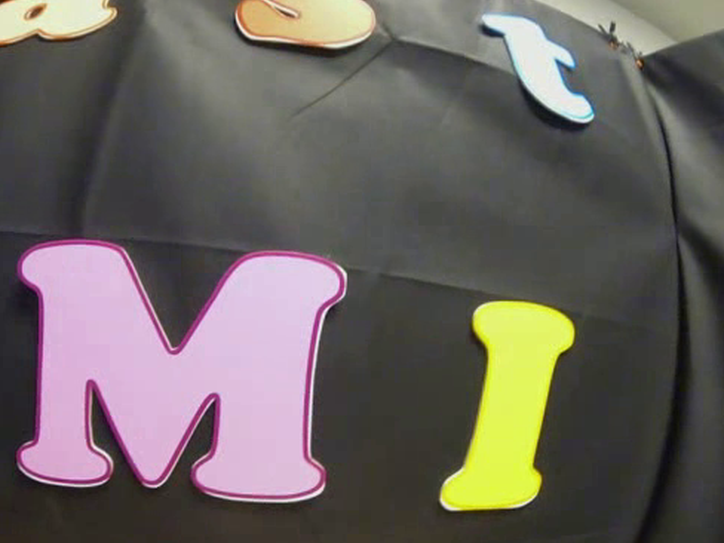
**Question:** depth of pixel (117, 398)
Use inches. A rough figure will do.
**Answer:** 17 inches.

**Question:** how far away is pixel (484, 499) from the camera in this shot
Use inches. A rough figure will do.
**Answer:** 21 inches.

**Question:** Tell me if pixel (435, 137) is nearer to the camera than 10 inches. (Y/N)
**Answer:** N.

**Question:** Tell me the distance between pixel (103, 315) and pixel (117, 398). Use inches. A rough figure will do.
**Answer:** 4 inches.

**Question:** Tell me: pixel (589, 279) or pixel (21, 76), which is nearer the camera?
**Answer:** Pixel (21, 76).

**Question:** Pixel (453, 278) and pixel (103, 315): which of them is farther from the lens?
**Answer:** Pixel (453, 278).

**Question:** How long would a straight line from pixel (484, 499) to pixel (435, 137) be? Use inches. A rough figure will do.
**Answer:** 21 inches.

